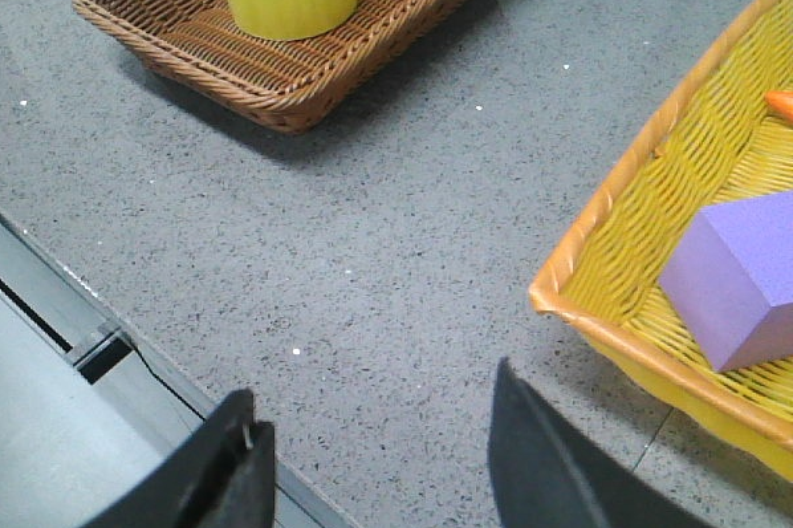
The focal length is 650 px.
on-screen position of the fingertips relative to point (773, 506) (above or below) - above
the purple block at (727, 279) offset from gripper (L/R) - 0.165 m right
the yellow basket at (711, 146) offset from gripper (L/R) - 0.213 m right
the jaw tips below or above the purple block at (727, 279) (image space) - below
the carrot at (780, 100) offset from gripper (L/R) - 0.273 m right
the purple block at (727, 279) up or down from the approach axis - down
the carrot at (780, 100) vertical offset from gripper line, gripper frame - 0.013 m up
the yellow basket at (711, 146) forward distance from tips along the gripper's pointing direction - 0.315 m
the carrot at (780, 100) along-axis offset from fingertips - 0.353 m
